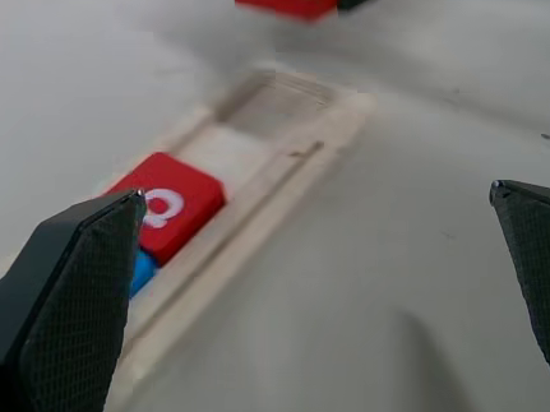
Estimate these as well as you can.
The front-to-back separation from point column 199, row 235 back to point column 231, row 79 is 58 millimeters.
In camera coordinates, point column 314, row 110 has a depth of 190 millimeters.
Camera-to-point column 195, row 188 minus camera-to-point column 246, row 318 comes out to 20 millimeters.
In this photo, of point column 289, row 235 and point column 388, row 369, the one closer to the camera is point column 388, row 369.
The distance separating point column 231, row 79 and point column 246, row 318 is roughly 112 millimeters.
